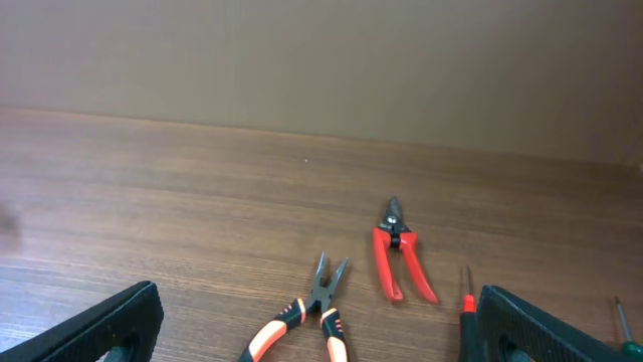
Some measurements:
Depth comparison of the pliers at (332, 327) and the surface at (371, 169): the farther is the surface at (371, 169).
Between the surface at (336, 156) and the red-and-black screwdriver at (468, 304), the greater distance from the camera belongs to the surface at (336, 156).
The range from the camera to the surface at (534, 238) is 40.5 cm.
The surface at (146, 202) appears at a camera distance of 41.6 cm.
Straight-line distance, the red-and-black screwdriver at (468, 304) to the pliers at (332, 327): 13.0 cm.
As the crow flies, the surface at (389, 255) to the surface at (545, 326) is 28.0 cm.
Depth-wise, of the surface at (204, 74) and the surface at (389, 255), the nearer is the surface at (389, 255).
